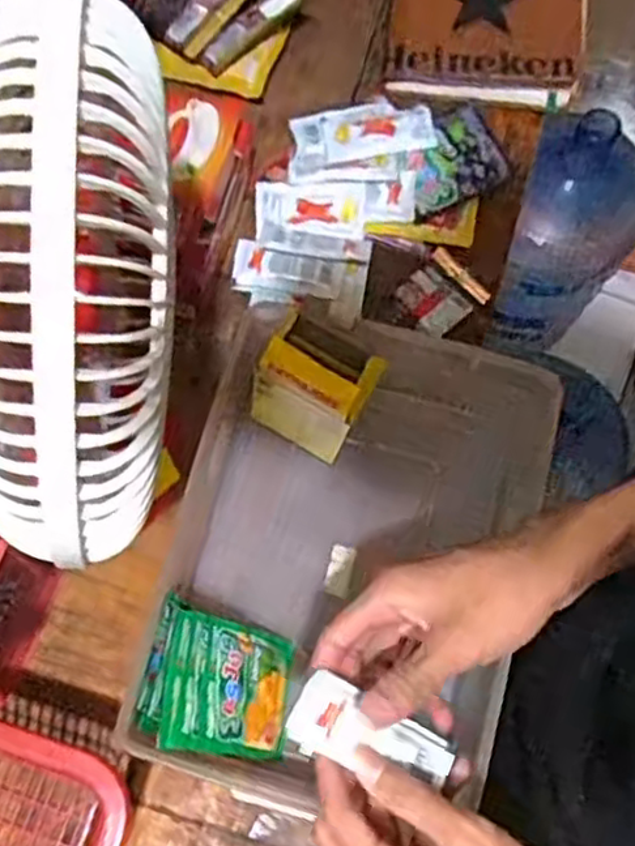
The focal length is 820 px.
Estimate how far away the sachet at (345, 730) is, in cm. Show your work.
Opposite edges: (294, 702), (446, 786)
Actual size ≈ 8.3 cm
Apparent size = √((446 − 294)² + (786 − 702)²) = 174 px
Depth = focal length × actual size / apparent size = 820 × 8.3 / 174 = 39.1 cm
